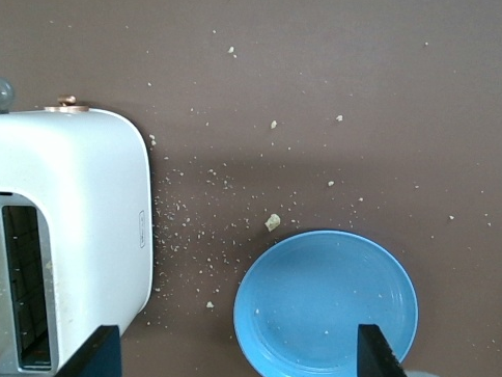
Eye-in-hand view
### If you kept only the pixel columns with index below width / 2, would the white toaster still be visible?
yes

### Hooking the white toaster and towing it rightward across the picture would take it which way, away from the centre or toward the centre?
toward the centre

